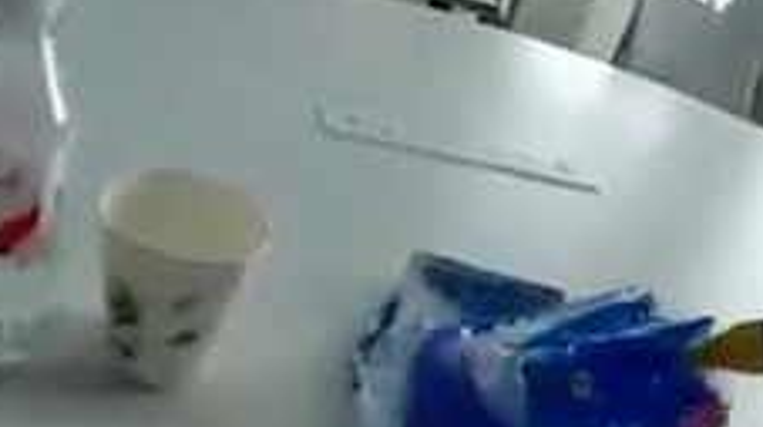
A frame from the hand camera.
Q: Which way, left or right, would the white paper cup travel in the picture if someone kicked it straight away from the bottle at column 5, row 115?
A: right
B: left
A: A
Q: If a loop walks image rows from top to bottom, which of the bottle at column 5, row 115 or the white paper cup does it hit first?
A: the bottle
B: the white paper cup
A: A
Q: If the white paper cup gets towed away from the middle of the image, which side goes first, right or left?
A: left
B: right
A: A
